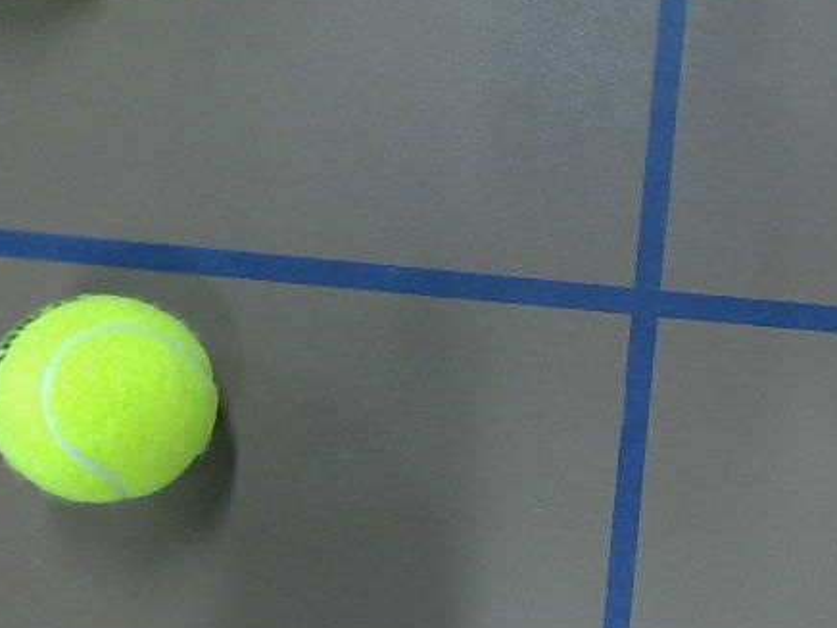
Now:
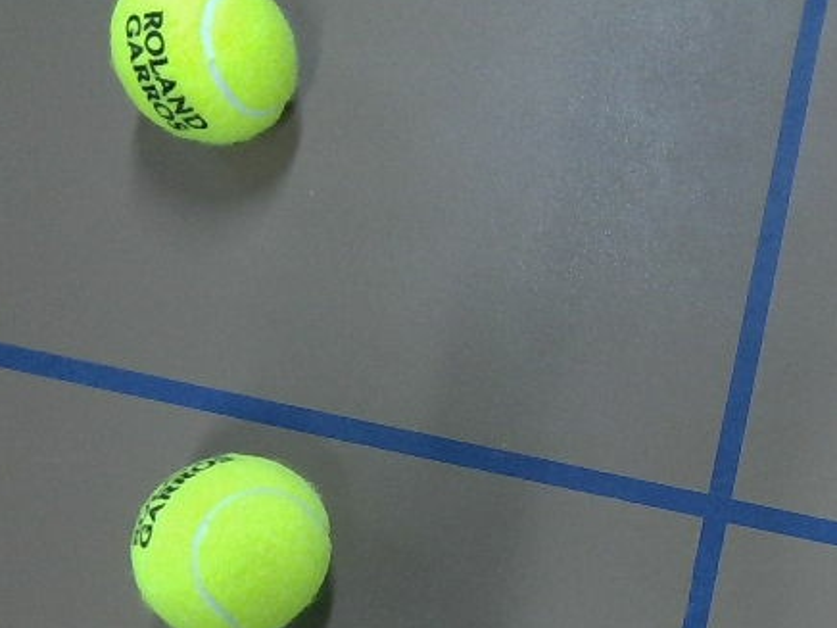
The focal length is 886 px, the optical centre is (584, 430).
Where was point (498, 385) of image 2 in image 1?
[384, 193]
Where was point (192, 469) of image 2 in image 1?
[36, 314]
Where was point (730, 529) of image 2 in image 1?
[662, 322]
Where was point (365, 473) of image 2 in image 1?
[251, 309]
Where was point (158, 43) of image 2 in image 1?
out of view
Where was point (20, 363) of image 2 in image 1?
out of view
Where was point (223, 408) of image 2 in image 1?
[82, 255]
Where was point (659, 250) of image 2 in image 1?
[549, 15]
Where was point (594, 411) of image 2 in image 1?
[496, 210]
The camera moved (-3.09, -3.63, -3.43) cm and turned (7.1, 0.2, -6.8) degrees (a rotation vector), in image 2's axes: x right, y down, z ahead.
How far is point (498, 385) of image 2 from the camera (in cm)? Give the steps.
In image 1: (384, 193)
Lens distortion: small
Without the rotation = (384, 193) rotated by (-7.1, -0.2, 6.8) degrees = (408, 286)
Disparity in y = 286 - 385 = -99 px
Pixels from centre = 286 - 430 = -144 px
Depth = (focal length * move down - pixels from centre * move ahead) / disparity = (886 * (-3.63) - (-144) * (-3.43)) / (-99) = (-3216.18 - 493.92) / (-99) = -3710.1 / (-99) = 37.5 cm
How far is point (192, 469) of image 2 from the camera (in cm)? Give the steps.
In image 1: (36, 314)
Lens distortion: small
Without the rotation = (36, 314) rotated by (-7.1, -0.2, 6.8) degrees = (50, 361)
Disparity in x = 50 - 192 = -142 px
Pixels from centre = 50 - 584 = -534 px
Depth = (focal length * move right - pixels from centre * move ahead) / disparity = (886 * (-3.09) - (-534) * (-3.43)) / (-142) = (-2737.74 - 1831.62) / (-142) = -4569.36 / (-142) = 32.2 cm
